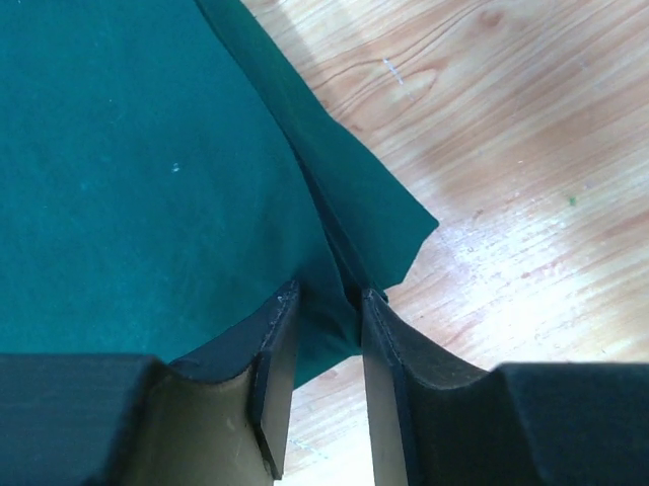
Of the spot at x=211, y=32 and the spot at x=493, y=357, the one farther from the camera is the spot at x=493, y=357.
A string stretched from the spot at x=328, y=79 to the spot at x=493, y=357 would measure 15 cm.
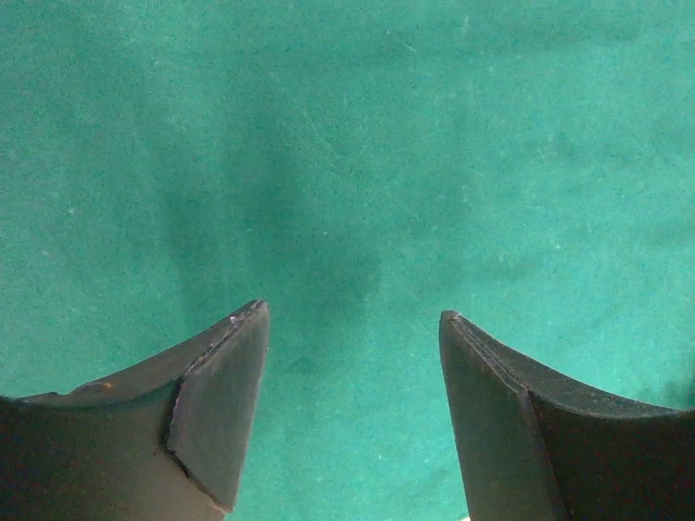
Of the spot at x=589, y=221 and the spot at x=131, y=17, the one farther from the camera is the spot at x=589, y=221.
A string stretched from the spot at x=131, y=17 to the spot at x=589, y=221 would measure 21 cm.
